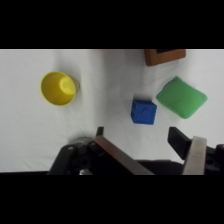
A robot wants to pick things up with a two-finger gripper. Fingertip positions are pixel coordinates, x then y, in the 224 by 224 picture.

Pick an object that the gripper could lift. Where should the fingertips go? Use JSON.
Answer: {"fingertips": [[55, 69], [69, 105]]}

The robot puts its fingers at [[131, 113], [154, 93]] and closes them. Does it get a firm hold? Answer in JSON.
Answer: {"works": false, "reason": "finger_hits_object"}

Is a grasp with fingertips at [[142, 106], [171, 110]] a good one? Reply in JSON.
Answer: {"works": false, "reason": "finger_hits_object"}

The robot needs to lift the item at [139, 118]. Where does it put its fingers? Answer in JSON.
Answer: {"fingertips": [[127, 108], [156, 112]]}

